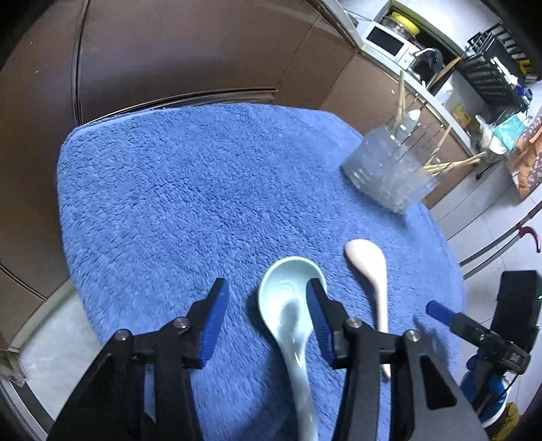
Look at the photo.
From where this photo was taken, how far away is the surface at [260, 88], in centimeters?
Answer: Around 48.7 cm.
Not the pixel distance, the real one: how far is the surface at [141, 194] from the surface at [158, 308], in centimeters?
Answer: Roughly 8.3 cm in a straight line.
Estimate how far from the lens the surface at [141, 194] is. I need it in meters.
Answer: Close to 0.131 m.
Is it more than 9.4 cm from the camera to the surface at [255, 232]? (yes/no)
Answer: yes
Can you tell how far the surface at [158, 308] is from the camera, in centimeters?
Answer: About 9.9 cm.
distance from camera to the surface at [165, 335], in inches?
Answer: Approximately 2.6 in.
